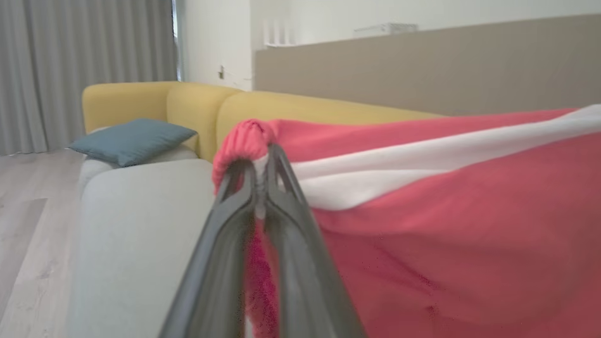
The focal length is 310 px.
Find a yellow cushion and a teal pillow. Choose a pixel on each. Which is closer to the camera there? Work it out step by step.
Yellow cushion: at (196, 99), depth ≈ 184.0 cm
Teal pillow: at (126, 143), depth ≈ 151.1 cm
Compare the depths: 151.1 < 184.0
Answer: teal pillow
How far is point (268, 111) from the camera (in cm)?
112.9
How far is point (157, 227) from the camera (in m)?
0.844
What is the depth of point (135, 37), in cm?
335.8
